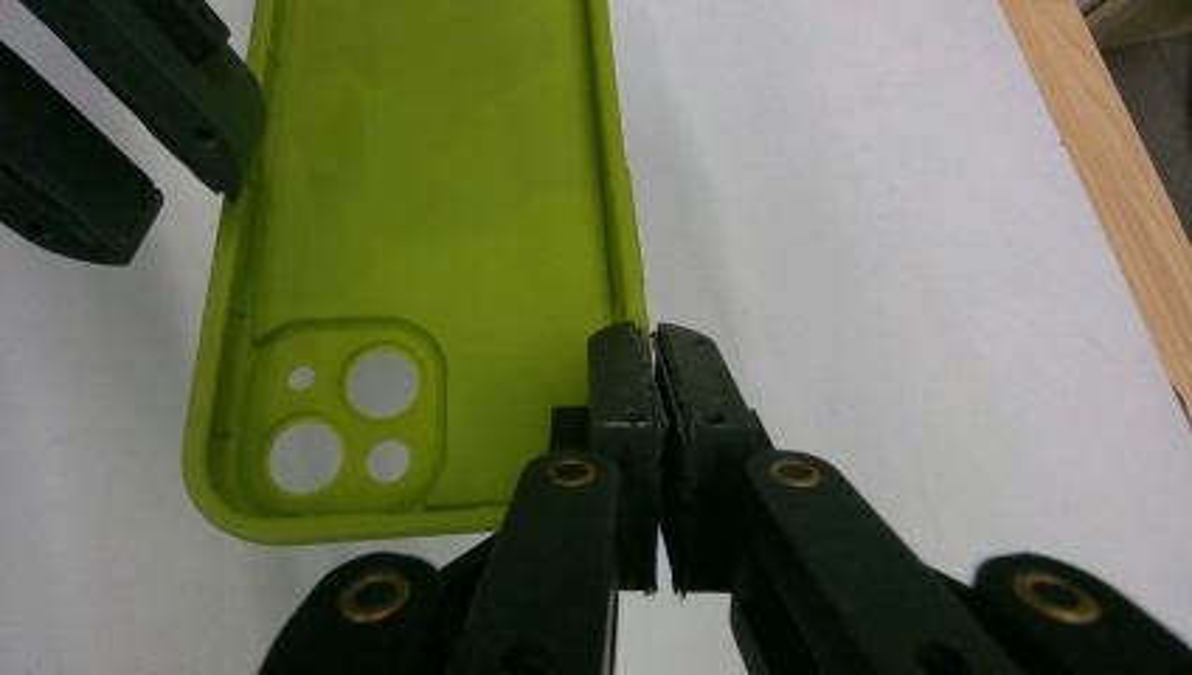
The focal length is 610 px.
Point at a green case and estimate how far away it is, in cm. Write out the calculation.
Location: (428, 257)
Edges: (215, 271), (639, 271)
Size in the image = 639 − 215 = 424 px
Actual size ≈ 6.4 cm
Distance = focal length × actual size / size in the image = 610 × 6.4 / 424 = 9.2 cm
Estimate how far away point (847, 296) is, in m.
0.251
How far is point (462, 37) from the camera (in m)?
0.127
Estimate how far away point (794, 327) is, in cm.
24.1
